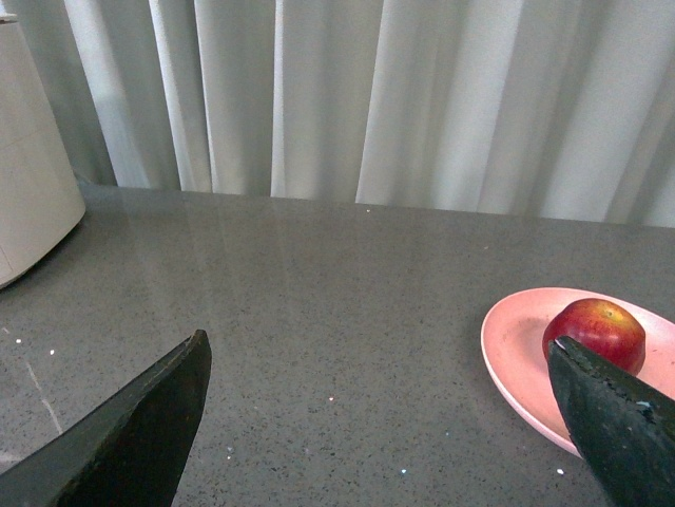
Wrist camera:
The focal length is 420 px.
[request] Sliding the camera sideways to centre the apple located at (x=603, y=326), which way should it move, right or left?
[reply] Right.
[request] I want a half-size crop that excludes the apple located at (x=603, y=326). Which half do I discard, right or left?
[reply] Right.
